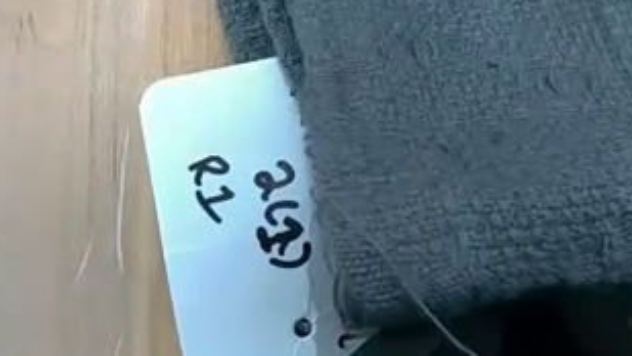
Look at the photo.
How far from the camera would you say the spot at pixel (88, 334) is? Approx. 11.2 centimetres
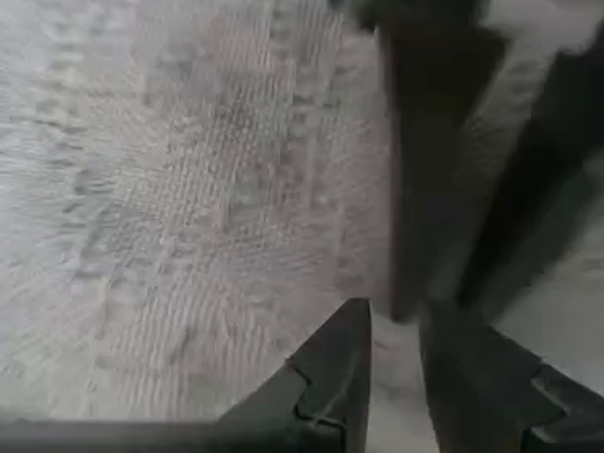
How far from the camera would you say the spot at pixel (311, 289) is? Approx. 15.4 centimetres
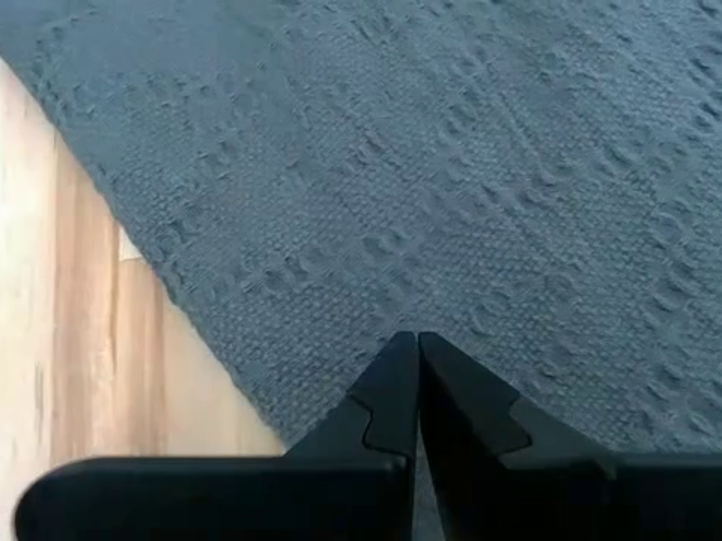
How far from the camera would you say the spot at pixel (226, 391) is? Approx. 12.7 centimetres
